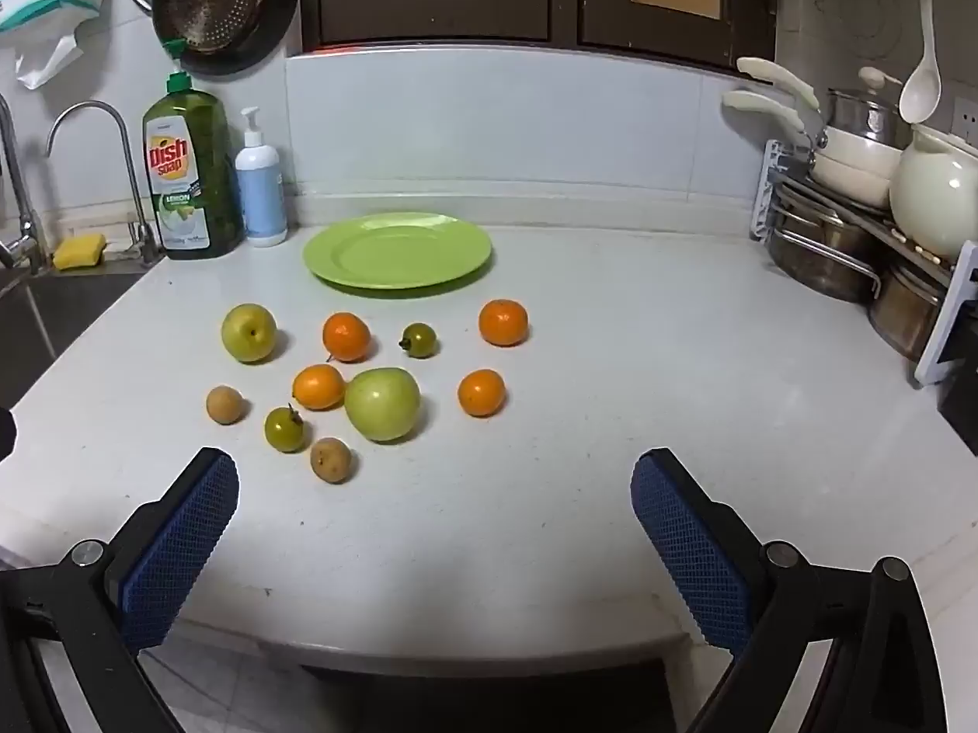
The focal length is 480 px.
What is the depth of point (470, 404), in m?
0.324
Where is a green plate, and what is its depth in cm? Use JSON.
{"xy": [391, 248], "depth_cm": 58.2}
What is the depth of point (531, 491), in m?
0.272
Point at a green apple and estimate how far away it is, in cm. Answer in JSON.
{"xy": [248, 329], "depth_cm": 36.8}
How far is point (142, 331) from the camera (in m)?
0.432
